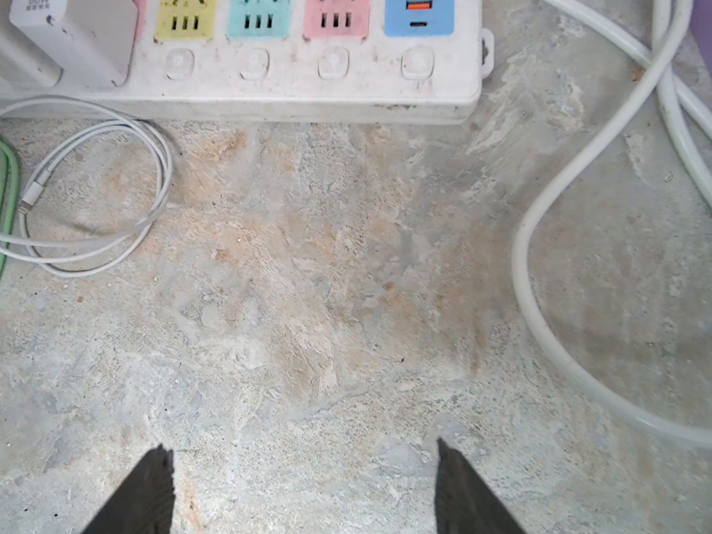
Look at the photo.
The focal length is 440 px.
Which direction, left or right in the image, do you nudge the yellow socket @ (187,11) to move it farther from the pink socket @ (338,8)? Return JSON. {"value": "left"}
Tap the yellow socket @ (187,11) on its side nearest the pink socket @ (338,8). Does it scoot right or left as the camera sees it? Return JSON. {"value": "left"}
